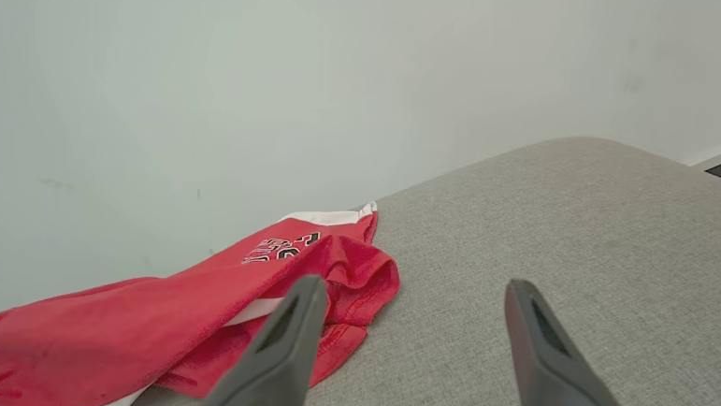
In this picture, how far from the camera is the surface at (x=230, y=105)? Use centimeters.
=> It's roughly 62.8 centimeters from the lens.
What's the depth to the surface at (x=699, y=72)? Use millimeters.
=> Estimated at 740 millimeters.
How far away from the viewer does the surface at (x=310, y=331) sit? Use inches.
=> Maybe 3.7 inches.
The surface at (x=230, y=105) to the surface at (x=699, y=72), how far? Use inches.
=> About 30.6 inches, straight-line.
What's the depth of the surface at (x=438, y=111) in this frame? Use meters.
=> I'd estimate 0.681 meters.
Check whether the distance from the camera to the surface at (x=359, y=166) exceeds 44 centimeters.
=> Yep
